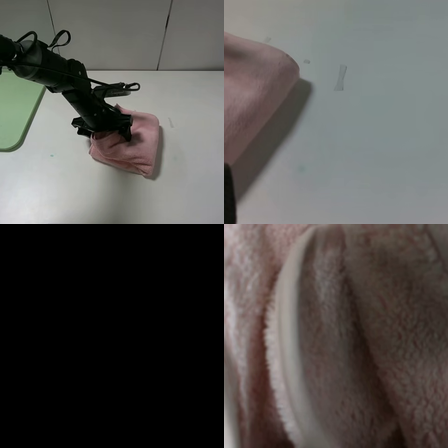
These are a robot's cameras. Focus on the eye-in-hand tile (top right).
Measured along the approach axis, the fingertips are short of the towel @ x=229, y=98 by 26 cm.
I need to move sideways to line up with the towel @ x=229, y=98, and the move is 15 cm left.
